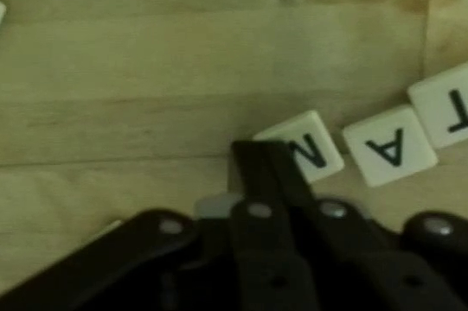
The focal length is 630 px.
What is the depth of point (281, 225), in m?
0.122
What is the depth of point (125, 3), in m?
0.161
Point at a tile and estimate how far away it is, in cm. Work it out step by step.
Pixel: (388, 143)
Edge pixels: (355, 160), (424, 133)
Size in the image = sqrt((424 - 355)^2 + (160 - 133)^2) = 74 px
True size: about 1.8 cm
Depth = focal length * true size / size in the image = 630 * 1.8 / 74 = 15.3 cm
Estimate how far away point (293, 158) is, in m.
0.156
